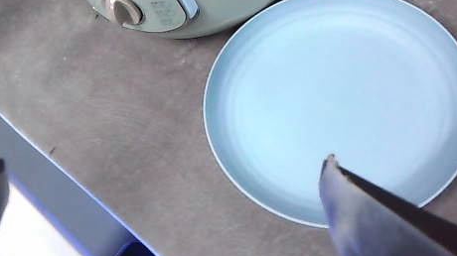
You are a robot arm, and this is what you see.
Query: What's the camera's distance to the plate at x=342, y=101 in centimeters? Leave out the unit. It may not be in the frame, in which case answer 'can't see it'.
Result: 36.6
